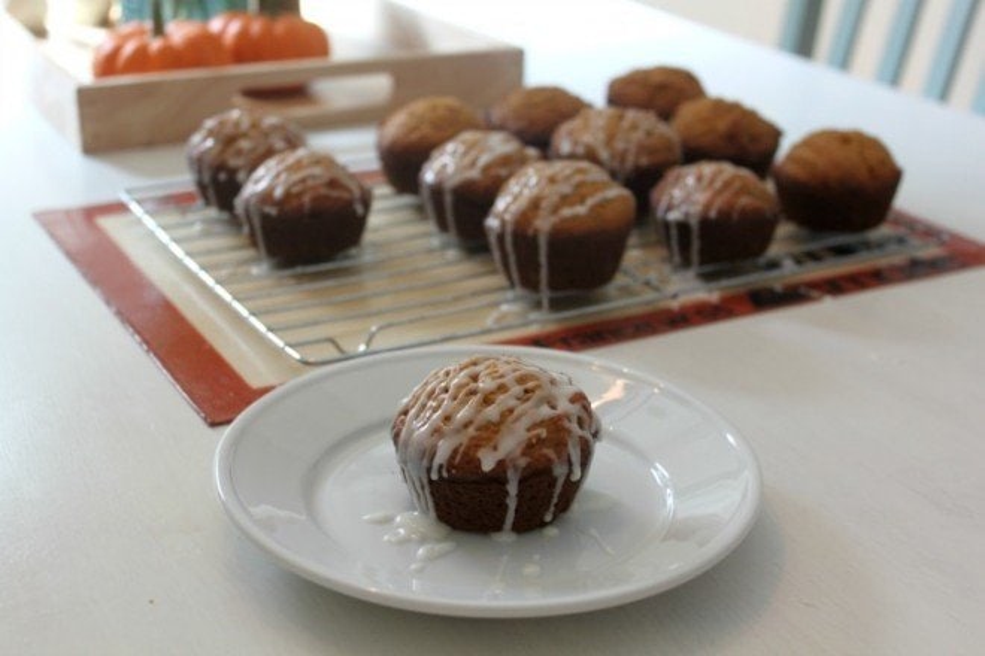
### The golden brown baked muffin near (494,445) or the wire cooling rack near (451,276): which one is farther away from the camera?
I'd go with the wire cooling rack.

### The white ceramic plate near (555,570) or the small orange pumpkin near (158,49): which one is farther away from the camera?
I'd go with the small orange pumpkin.

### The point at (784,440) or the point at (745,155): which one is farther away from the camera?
I'd go with the point at (745,155).

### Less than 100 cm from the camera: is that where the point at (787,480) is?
yes

